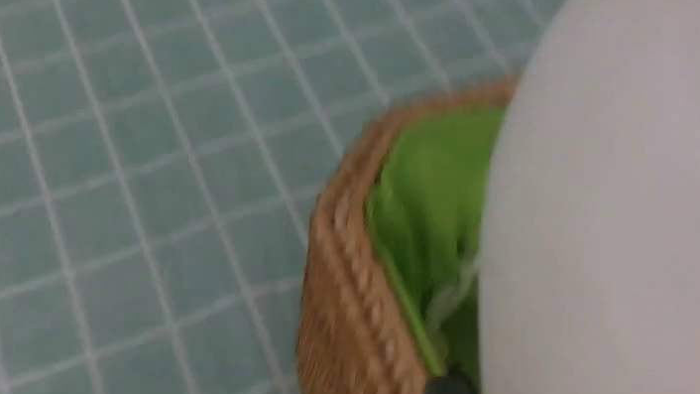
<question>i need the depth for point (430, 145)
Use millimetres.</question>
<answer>Estimated at 369 millimetres.</answer>
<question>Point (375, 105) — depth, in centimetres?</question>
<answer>Point (375, 105) sits about 53.2 centimetres away.</answer>
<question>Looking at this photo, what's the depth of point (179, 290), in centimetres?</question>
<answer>Point (179, 290) sits about 45.4 centimetres away.</answer>
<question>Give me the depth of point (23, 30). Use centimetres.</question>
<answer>Around 55.5 centimetres.</answer>
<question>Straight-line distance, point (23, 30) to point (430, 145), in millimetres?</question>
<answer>Somewhere around 311 millimetres.</answer>
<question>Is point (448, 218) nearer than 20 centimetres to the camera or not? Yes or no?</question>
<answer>no</answer>
